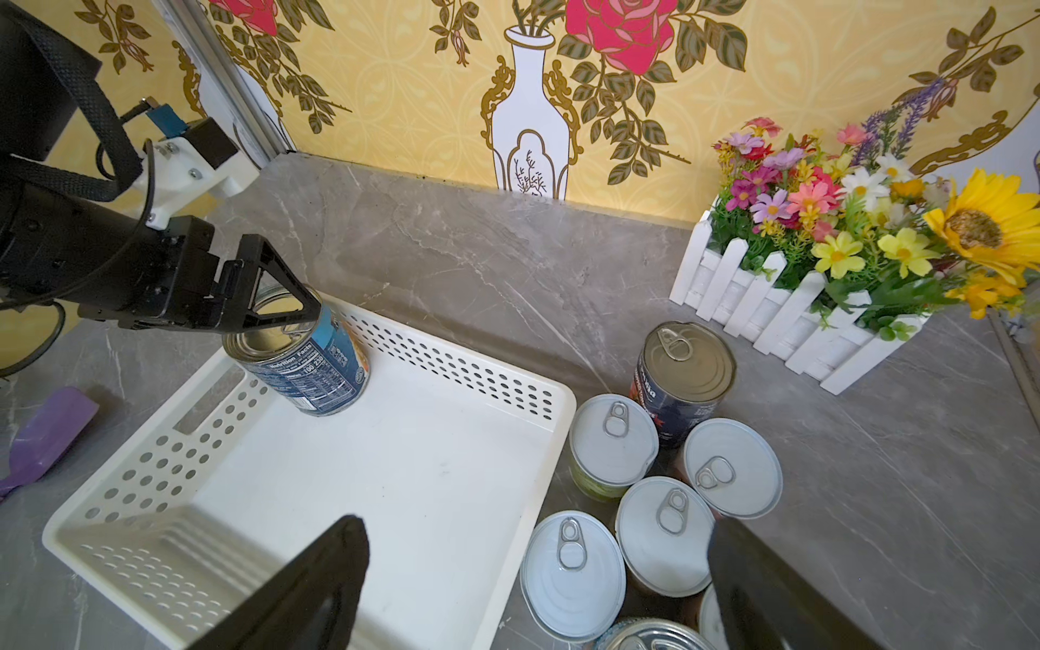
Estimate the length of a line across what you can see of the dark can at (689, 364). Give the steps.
Real span ~ 8.3 cm
Edges: (644, 408), (719, 336)
Span in pixels = sqrt((719 - 644)**2 + (408 - 336)**2) = 104 px
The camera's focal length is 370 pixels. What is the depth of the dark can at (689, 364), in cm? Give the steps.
Distance from the camera = focal length * real span / span in pixels = 370 * 8.3 / 104 = 29.5 cm
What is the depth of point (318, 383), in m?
0.356
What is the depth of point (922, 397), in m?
0.389
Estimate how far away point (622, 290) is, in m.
0.484
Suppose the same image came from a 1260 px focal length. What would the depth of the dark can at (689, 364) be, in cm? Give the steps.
Distance from the camera = focal length * real span / span in pixels = 1260 * 8.3 / 104 = 100.6 cm
